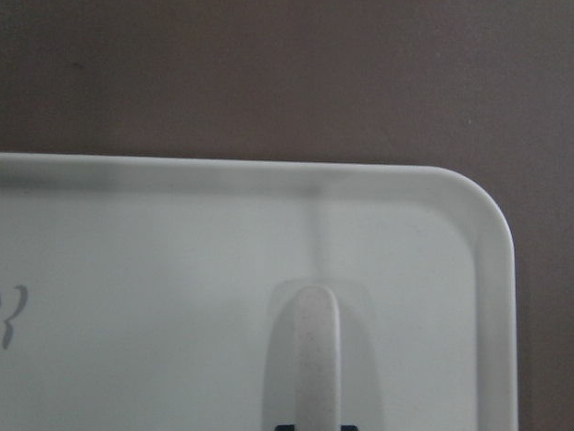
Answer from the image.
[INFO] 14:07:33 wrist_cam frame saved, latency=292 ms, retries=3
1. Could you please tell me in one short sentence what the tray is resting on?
The tray is resting on a plain brown surface.
2. How much distance lies between the surface at (551, 181) and the surface at (275, 391), point to point? Use m.
0.143 metres
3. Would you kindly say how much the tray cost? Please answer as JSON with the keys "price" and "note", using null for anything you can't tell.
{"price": null, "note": "The price can't be told from the photo."}
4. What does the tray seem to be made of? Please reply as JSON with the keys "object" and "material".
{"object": "tray", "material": "probably plastic"}
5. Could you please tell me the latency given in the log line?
292 ms
